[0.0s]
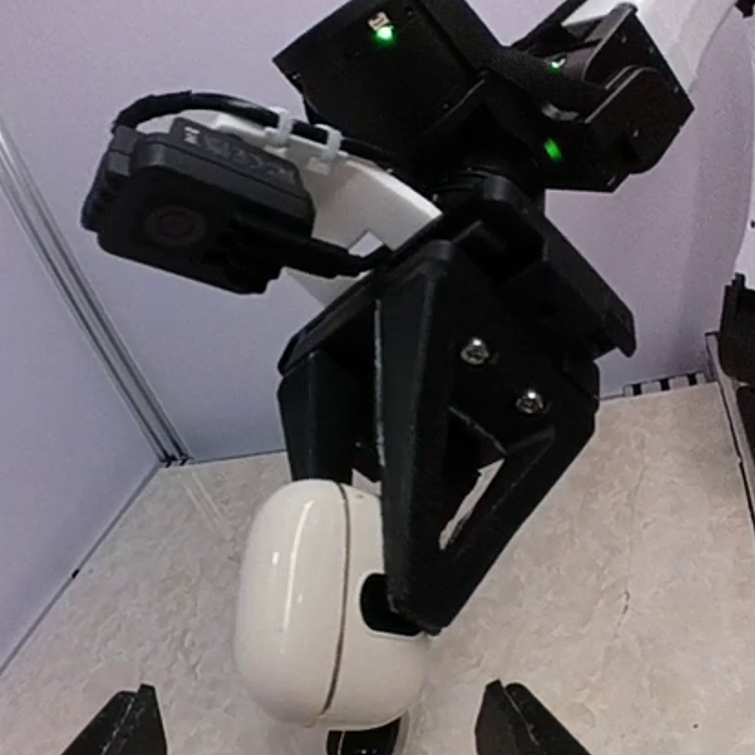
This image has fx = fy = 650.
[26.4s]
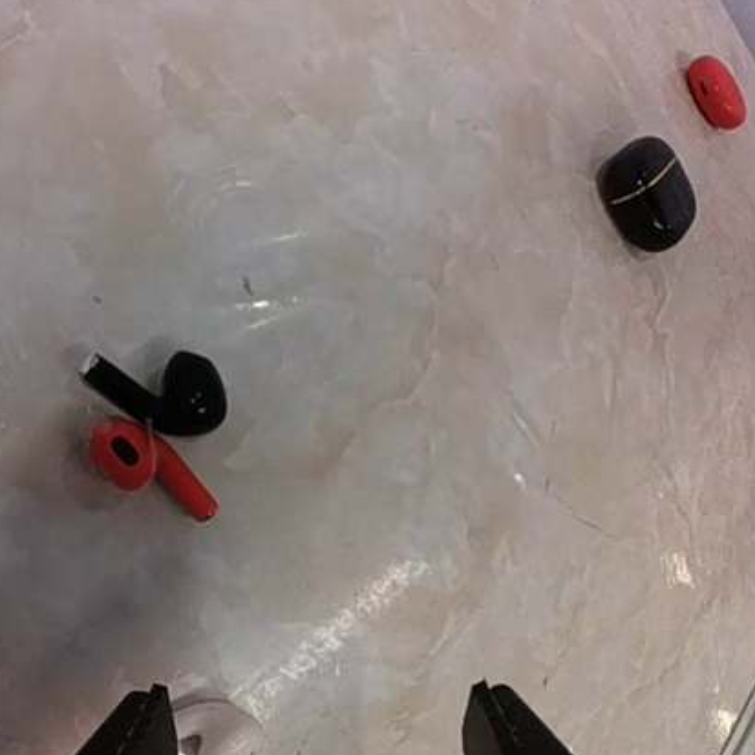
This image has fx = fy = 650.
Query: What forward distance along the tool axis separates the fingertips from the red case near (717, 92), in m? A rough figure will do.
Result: 0.28 m
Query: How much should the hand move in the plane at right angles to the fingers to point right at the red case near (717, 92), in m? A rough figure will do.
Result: 0.24 m to the right, 0.12 m up
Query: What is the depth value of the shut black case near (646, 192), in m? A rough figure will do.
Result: 0.22 m
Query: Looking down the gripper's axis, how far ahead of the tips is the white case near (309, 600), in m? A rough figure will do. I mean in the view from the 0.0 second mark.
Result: 0.03 m
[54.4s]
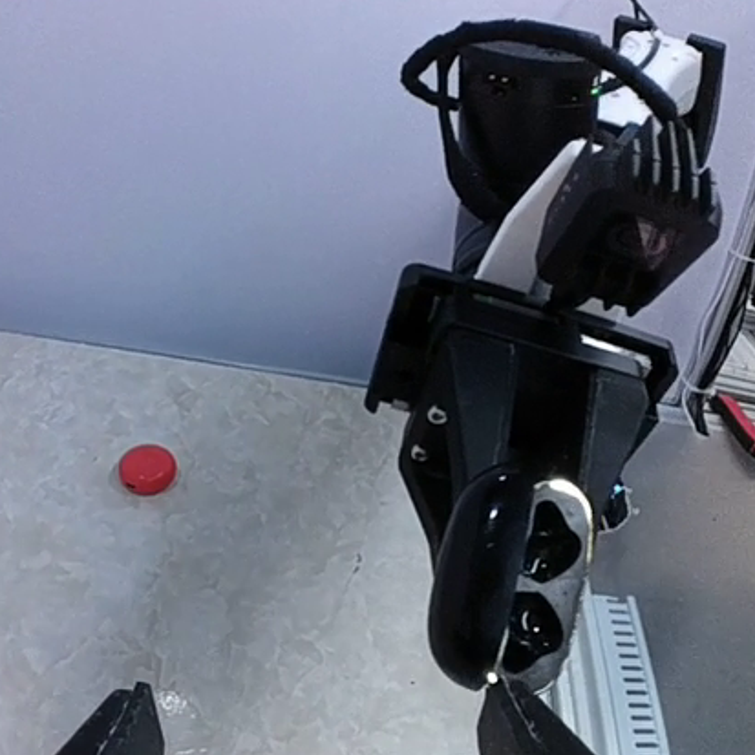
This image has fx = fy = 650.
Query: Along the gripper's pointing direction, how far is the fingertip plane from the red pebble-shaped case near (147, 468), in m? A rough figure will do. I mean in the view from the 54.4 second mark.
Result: 0.38 m
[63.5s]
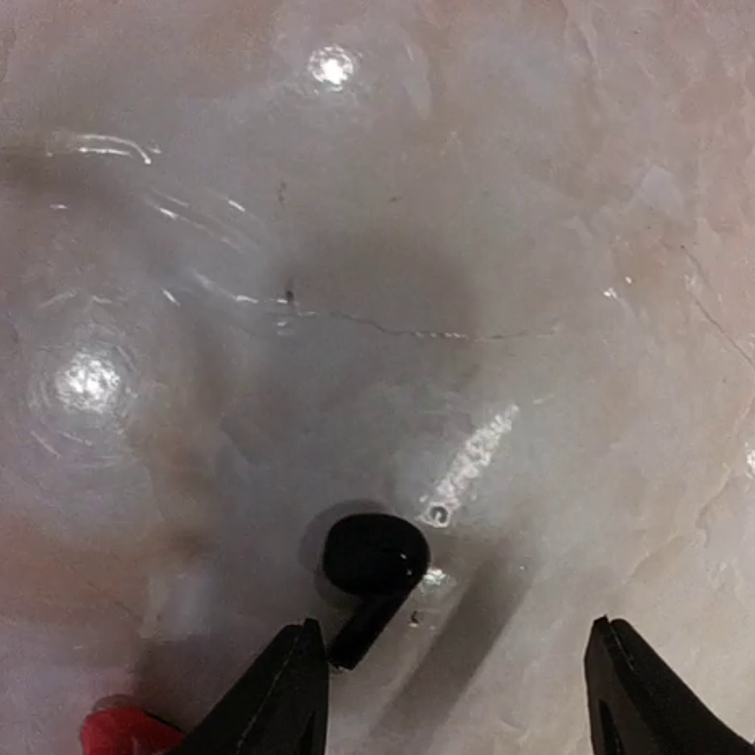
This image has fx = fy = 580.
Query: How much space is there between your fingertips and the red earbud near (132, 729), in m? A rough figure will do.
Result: 0.06 m
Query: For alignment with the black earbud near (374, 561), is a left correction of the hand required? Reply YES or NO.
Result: YES
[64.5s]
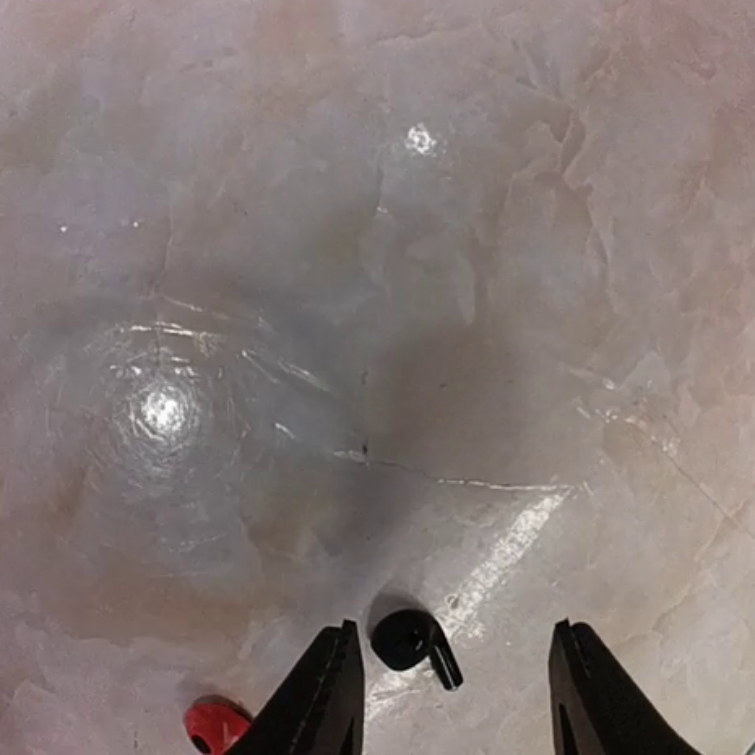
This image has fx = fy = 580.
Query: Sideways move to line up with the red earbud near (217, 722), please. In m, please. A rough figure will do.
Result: 0.06 m to the left
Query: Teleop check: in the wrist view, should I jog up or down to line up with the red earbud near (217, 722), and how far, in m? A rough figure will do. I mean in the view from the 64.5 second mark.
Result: 0.05 m down
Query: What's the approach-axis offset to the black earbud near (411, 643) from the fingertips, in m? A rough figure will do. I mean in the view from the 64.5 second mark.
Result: 0.03 m
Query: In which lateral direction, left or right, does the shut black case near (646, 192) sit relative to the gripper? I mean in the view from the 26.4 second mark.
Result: right
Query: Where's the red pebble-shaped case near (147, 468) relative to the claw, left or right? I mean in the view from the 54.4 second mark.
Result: left
